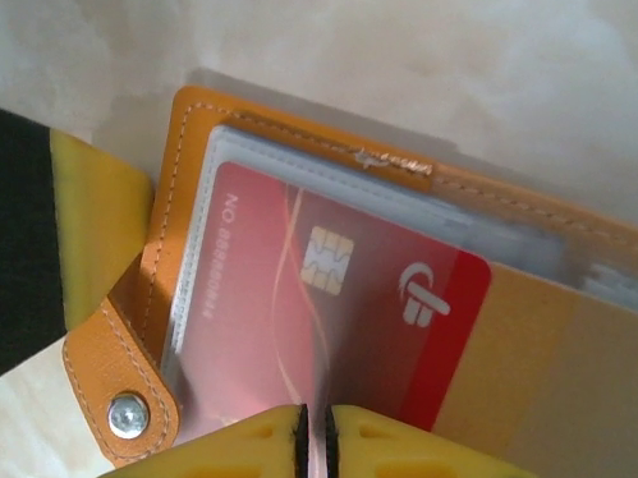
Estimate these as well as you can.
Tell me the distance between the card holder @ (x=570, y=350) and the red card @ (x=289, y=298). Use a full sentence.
From the card holder @ (x=570, y=350) to the red card @ (x=289, y=298) it is 0.048 m.

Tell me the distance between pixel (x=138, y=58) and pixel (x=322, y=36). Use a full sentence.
From pixel (x=138, y=58) to pixel (x=322, y=36) it is 0.047 m.

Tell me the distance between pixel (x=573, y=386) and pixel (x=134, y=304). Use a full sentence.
From pixel (x=573, y=386) to pixel (x=134, y=304) it is 0.088 m.

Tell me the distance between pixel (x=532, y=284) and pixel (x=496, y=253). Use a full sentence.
From pixel (x=532, y=284) to pixel (x=496, y=253) it is 0.008 m.

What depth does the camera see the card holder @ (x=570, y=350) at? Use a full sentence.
Relative to the camera, the card holder @ (x=570, y=350) sits at a depth of 0.076 m.

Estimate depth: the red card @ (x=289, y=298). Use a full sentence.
Seen from the camera, the red card @ (x=289, y=298) lies at a depth of 0.095 m.

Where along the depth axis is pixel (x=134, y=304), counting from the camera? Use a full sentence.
The scene depth at pixel (x=134, y=304) is 0.112 m.

